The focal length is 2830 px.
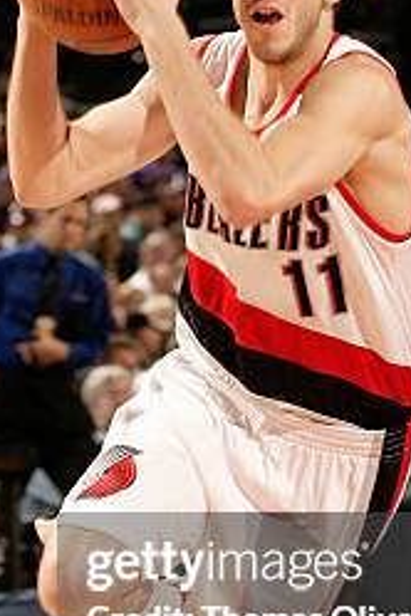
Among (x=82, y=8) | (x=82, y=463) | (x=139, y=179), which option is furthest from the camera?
(x=139, y=179)

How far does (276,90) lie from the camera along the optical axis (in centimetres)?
585

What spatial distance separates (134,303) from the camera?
14.9 m

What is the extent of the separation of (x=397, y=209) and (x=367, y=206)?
0.06m

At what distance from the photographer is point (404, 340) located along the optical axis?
19.2 ft

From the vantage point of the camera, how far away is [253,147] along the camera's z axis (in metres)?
5.26

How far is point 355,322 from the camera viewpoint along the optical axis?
19.0 feet

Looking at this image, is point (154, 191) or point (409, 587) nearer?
point (409, 587)

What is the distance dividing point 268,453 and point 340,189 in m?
0.56

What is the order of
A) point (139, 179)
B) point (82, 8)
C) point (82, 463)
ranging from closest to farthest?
1. point (82, 8)
2. point (82, 463)
3. point (139, 179)

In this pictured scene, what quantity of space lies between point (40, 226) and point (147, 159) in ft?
22.7

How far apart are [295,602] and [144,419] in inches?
19.0

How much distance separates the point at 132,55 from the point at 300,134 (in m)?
15.3

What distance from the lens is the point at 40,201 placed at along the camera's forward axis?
598 centimetres

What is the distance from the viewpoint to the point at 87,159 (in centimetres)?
592

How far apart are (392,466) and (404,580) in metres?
7.72

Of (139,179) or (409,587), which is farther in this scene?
(139,179)

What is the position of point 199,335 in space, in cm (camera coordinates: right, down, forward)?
(-1, 6, 589)

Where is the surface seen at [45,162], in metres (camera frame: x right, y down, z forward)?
(-0.33, -0.30, 5.86)

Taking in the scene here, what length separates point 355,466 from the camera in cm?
584

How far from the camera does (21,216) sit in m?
16.0

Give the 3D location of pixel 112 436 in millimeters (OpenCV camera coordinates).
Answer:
(-191, 265, 5824)

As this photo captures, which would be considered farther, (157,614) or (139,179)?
(139,179)
